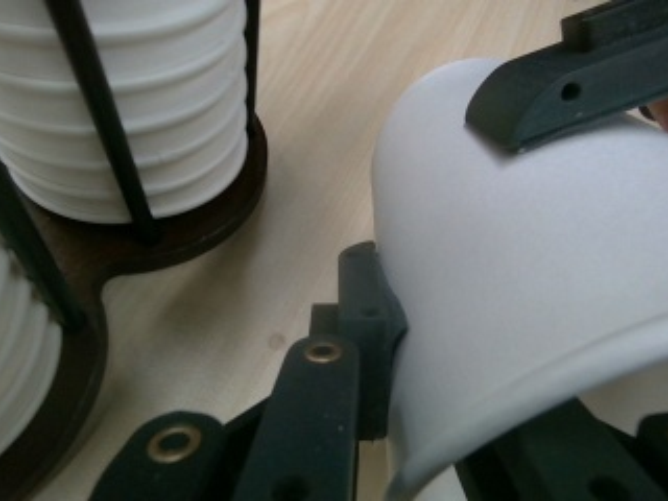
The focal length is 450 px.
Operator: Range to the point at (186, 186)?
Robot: 6.1in.
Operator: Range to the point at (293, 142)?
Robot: 8.4in.
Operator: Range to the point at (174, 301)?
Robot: 6.4in.
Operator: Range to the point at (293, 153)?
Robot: 8.3in.
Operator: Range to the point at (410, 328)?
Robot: 3.1in.
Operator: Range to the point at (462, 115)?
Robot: 3.7in.
